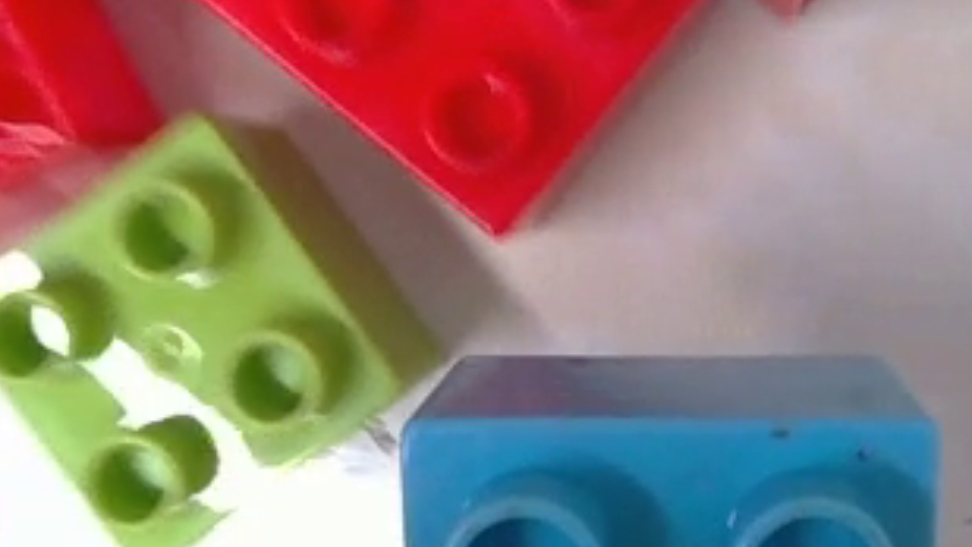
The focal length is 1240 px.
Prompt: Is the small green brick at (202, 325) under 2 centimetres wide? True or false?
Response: false

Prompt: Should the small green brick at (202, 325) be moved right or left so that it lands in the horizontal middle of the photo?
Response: right

